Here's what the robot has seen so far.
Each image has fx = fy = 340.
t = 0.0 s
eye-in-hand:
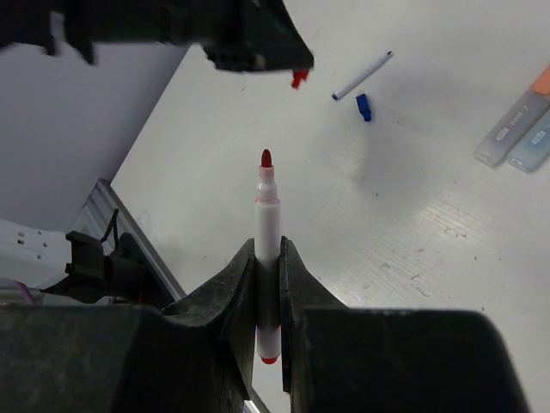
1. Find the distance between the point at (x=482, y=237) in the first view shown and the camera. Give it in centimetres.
31.2
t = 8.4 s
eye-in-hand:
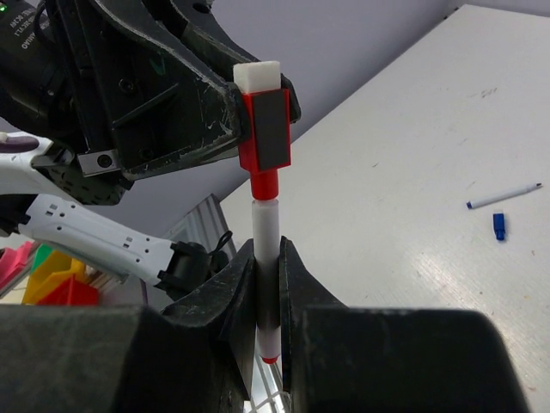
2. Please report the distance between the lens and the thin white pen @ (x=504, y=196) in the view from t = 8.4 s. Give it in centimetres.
44.6
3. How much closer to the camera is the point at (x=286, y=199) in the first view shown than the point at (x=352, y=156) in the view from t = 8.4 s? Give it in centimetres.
19.9
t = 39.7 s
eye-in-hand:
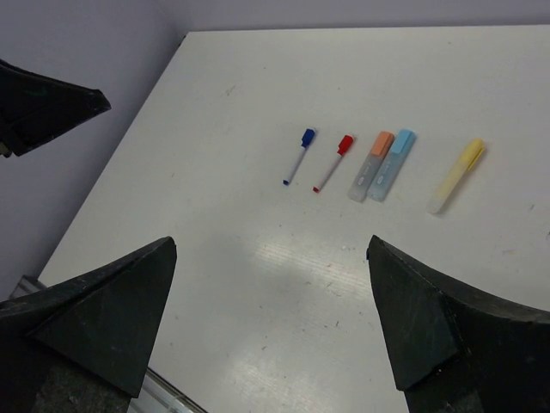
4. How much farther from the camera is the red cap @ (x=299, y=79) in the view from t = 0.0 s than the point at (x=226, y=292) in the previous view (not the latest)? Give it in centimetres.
26.3
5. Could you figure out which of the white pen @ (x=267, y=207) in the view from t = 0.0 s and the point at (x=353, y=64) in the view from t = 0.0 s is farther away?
point at (x=353, y=64) in the view from t = 0.0 s
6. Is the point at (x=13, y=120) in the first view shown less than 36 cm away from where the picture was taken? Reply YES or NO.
NO
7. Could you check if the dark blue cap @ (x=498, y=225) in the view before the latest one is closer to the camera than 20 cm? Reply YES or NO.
NO
